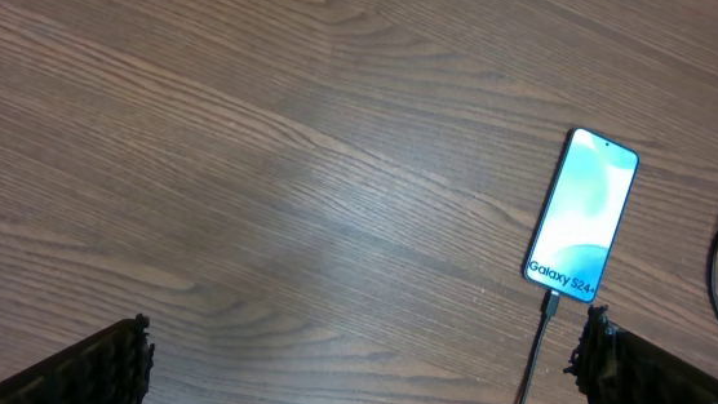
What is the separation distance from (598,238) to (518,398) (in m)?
0.169

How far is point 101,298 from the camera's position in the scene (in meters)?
0.341

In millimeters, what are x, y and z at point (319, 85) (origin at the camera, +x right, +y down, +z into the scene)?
(-36, -105, 378)

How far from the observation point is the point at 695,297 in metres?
0.426

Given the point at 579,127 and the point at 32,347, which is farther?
the point at 579,127

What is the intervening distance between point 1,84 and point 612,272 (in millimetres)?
574

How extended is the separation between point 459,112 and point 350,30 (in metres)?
0.127

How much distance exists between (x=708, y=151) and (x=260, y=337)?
0.486m

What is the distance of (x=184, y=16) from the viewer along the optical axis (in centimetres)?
36.3

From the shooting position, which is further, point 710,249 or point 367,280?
point 710,249

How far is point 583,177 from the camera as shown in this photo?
405 millimetres

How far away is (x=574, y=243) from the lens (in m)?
0.400

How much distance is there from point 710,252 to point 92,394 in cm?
54.2

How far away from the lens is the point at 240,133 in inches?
14.38

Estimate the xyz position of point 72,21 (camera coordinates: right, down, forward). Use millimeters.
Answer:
(-244, -154, 349)

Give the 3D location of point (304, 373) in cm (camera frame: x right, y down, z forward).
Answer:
(-4.8, 14.8, 36.3)

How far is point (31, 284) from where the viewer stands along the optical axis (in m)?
0.333

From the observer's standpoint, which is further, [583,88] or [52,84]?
[583,88]

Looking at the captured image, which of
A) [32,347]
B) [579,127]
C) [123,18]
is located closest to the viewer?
[32,347]

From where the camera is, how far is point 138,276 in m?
0.346

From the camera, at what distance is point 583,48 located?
423 millimetres

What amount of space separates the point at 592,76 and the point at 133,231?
1.497ft

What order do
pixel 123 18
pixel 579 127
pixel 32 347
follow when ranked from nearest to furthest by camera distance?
pixel 32 347 → pixel 123 18 → pixel 579 127
